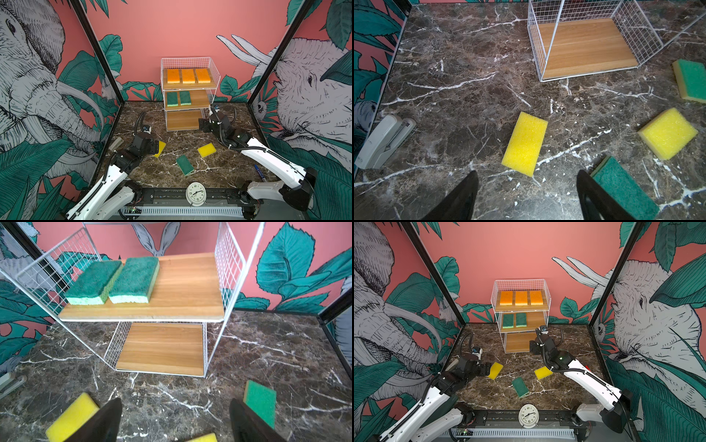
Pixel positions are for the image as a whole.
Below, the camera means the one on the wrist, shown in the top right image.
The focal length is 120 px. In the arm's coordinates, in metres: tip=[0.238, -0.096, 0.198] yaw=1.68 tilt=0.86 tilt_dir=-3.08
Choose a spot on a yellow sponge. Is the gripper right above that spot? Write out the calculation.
Yellow sponge: pixel (525, 143)
Where the gripper would land: (520, 167)
Error right in the image ~ 0.009 m
Error up in the image ~ 0.044 m
Image right, in the arm's axes = (cos(yaw), sin(yaw)) = (cos(1.68), sin(1.68)) = (-0.109, 0.994)
Image up, in the arm's axes = (-sin(yaw), cos(yaw)) = (-0.994, -0.109)
Move = error right * image right + error up * image up = 0.009 * (-0.109, 0.994) + 0.044 * (-0.994, -0.109) = (-0.045, 0.004) m
New position = tip + move = (0.238, -0.096) + (-0.045, 0.004) = (0.193, -0.092) m
Length of the move = sqrt((-0.045)**2 + 0.004**2) = 0.045 m
Lined up (within 0.02 m)? 0.045 >= 0.02, so no
